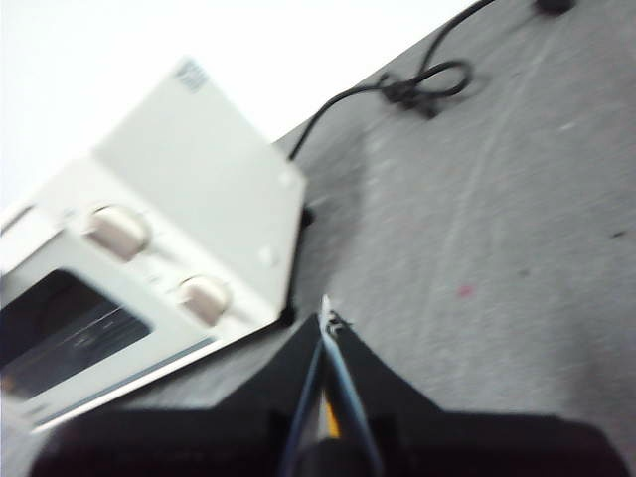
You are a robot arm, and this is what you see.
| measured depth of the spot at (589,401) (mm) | 171 |
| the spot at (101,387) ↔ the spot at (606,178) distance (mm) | 455 |
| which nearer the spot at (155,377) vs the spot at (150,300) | spot at (150,300) |
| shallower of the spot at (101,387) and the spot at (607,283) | spot at (607,283) |
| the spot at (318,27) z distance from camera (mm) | 619 |
